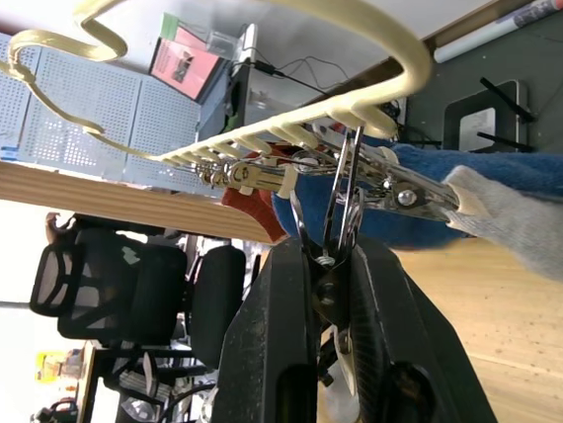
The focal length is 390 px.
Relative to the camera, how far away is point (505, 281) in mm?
311

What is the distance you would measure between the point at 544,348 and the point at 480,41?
1147 mm

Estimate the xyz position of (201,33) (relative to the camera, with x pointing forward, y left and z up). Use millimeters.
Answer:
(1216, 256, 566)

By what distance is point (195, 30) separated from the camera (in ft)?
3.94

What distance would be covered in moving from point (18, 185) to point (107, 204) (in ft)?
0.34

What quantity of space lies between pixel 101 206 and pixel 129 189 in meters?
0.04

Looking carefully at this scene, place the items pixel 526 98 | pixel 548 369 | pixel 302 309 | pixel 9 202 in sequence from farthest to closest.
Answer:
pixel 526 98, pixel 9 202, pixel 548 369, pixel 302 309

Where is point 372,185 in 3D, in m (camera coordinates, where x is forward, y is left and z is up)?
(0.108, -0.026, 0.007)

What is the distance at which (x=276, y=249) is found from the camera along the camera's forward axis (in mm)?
85

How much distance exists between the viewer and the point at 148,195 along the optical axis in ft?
1.80

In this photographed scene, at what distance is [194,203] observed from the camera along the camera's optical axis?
574 mm

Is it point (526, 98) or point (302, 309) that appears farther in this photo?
point (526, 98)

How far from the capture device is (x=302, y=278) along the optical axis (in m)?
0.08

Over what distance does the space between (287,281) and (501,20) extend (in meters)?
1.32

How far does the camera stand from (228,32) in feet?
4.49

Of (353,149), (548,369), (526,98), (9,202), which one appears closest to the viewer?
(353,149)

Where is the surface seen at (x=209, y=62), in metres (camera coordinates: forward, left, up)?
(1.315, 0.245, 0.508)

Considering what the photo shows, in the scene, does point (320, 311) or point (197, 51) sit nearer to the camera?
point (320, 311)

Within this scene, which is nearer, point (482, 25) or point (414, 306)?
point (414, 306)

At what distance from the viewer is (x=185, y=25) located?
118.1 cm

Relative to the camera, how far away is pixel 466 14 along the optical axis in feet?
3.66

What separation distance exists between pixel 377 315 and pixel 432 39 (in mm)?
1399
